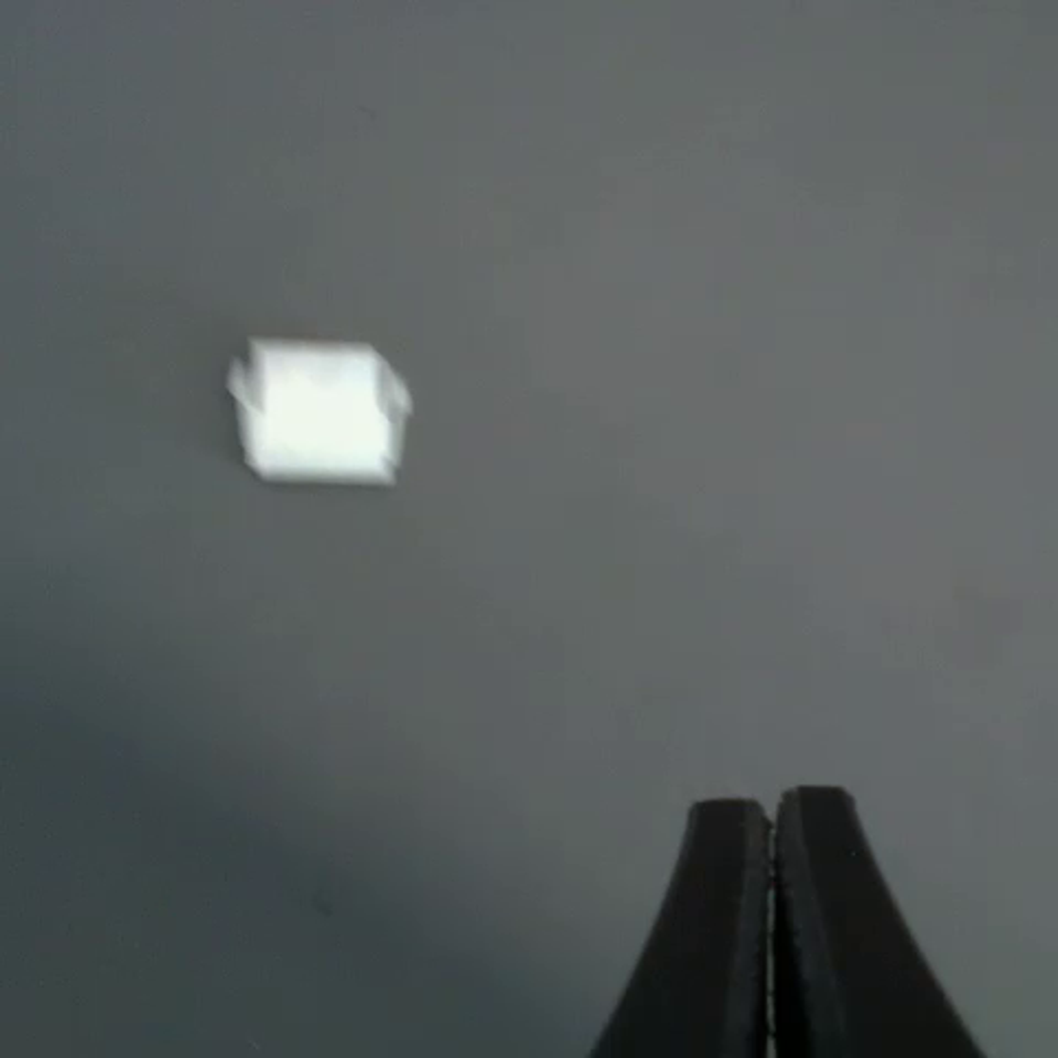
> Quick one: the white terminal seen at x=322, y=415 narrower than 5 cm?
Yes
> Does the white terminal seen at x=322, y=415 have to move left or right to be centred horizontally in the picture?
Right
